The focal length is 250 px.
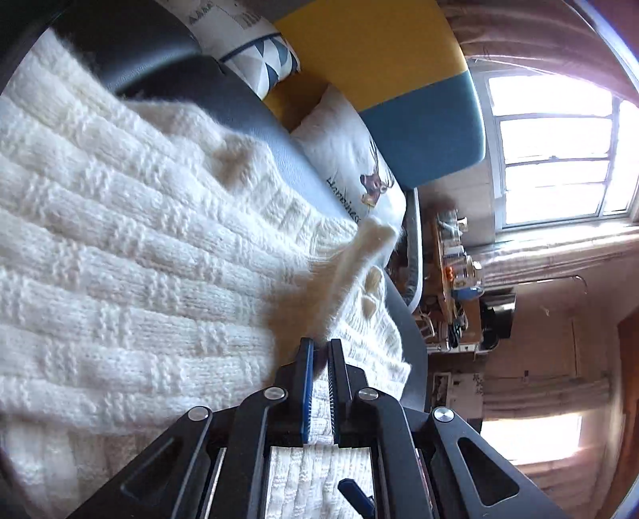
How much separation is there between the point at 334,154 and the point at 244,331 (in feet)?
1.653

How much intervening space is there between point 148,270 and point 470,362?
2.988m

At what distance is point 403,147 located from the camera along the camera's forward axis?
712mm

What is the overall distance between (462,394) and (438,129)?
263.3cm

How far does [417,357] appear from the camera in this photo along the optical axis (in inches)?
20.75

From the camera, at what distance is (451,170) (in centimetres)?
78.0

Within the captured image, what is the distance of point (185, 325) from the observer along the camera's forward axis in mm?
103

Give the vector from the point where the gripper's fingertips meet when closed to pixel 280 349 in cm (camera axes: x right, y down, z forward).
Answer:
(-2.2, 0.7, 0.8)

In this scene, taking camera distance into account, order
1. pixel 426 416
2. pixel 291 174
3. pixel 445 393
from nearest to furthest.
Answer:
pixel 426 416
pixel 291 174
pixel 445 393

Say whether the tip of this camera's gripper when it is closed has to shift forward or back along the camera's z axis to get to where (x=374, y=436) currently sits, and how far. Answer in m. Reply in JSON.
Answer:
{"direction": "back", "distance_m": 0.071}

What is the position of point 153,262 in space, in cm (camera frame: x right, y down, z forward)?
(-7.5, -0.7, 9.3)

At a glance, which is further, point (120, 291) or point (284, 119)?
point (284, 119)

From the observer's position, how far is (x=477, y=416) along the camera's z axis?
196.8cm

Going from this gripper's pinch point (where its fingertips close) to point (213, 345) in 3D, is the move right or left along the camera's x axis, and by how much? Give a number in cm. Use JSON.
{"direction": "left", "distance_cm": 5.2}

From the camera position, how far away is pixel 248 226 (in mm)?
145

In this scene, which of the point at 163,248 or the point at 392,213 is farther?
the point at 392,213

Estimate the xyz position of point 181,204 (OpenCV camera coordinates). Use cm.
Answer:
(-7.0, -3.8, 10.8)

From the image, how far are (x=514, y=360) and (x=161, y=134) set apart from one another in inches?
124.59

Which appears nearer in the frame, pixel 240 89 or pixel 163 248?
pixel 163 248

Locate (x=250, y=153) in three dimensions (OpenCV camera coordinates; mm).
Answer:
(-46, -83, 144)

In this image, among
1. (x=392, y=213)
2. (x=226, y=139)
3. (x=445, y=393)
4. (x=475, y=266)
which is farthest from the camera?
(x=445, y=393)

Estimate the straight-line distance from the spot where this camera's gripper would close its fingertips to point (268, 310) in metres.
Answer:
0.037

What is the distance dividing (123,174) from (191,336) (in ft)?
0.284

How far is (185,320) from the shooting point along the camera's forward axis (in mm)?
104

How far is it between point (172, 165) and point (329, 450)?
22.8 centimetres

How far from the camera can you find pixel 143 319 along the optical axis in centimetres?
8.7

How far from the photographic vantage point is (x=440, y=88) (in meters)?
0.513
